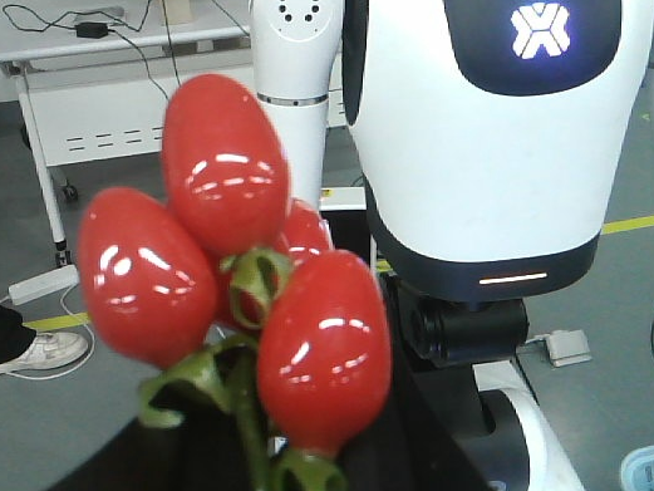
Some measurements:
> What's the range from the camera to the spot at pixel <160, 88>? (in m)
The depth is 2.05 meters.
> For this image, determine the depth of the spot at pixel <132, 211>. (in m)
I'd estimate 0.09 meters.
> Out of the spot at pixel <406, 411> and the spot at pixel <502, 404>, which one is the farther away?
The spot at pixel <502, 404> is more distant.
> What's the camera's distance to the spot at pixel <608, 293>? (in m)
Somewhere near 2.00 meters.
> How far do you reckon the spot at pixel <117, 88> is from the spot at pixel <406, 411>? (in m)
Estimated: 2.14 meters.
